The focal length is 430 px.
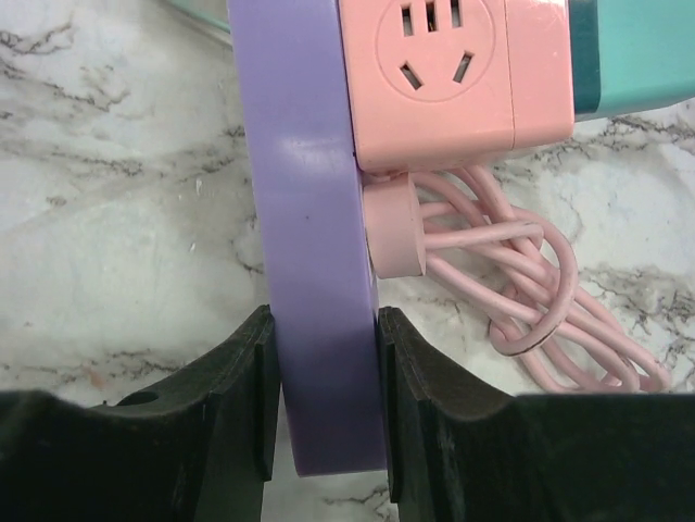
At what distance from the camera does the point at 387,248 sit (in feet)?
0.448

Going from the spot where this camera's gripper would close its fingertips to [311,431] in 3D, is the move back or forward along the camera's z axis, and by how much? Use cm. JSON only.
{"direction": "back", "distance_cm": 1.9}

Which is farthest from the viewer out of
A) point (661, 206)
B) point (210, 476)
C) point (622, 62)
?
point (661, 206)

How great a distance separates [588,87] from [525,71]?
0.020m

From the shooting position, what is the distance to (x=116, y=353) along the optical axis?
16.0 cm

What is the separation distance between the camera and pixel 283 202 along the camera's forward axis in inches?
4.80

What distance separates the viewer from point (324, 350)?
0.418 feet

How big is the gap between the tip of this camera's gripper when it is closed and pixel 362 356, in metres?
0.025

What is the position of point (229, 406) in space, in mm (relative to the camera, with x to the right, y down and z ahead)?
(-22, 26, 77)

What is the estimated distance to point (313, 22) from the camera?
0.378 ft

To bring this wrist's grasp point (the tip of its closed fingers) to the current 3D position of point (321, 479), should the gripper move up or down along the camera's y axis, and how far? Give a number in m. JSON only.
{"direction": "down", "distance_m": 0.074}

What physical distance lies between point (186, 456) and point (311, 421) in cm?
7.7

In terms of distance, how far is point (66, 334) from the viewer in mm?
156

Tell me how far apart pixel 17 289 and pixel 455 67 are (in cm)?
16.4

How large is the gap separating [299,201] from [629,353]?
180 millimetres

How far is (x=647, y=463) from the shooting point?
0.099ft

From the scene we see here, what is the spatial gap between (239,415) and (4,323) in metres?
0.121

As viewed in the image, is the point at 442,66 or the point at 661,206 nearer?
the point at 442,66

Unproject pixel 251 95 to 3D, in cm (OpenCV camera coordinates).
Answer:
(-2.8, -4.7, 11.9)

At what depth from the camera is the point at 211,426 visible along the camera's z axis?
0.067 metres

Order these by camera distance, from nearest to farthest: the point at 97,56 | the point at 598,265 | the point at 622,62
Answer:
the point at 622,62 → the point at 97,56 → the point at 598,265

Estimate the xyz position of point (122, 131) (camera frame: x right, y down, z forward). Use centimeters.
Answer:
(-9.1, -5.3, 16.8)

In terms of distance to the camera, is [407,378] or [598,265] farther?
[598,265]

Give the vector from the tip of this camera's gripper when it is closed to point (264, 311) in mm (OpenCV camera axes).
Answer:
(-21, -5, -17)

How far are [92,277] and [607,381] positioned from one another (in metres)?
0.248

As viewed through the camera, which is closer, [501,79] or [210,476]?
[210,476]

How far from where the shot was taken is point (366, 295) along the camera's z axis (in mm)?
125
